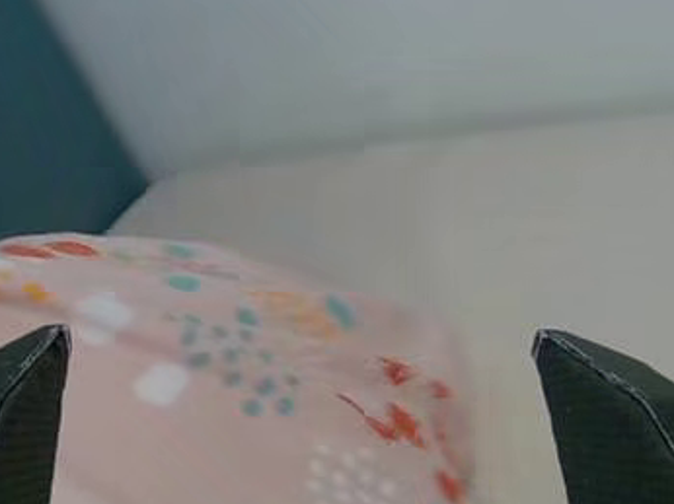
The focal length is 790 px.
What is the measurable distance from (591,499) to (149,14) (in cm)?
93.7

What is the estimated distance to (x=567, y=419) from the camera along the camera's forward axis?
0.11m

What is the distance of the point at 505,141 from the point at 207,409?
691 mm

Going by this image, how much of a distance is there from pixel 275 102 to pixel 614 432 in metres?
0.89

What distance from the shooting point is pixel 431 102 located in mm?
889

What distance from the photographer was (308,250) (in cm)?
85.3

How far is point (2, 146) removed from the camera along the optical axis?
0.92 meters

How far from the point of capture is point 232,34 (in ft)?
3.01

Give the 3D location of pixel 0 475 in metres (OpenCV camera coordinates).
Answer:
(-0.035, 0.023, 0.078)

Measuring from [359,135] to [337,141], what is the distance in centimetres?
2.9

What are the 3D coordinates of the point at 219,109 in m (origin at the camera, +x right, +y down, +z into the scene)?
(-0.150, -0.179, 0.989)

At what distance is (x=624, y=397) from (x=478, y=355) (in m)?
0.54

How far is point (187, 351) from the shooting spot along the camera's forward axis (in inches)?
10.58

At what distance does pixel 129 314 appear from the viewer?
266 mm

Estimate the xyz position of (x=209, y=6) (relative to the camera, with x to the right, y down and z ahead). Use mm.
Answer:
(-149, -285, 907)

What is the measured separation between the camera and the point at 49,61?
98.4 centimetres

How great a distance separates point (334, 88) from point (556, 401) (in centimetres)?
82.8

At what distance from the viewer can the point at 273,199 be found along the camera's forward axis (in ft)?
3.17
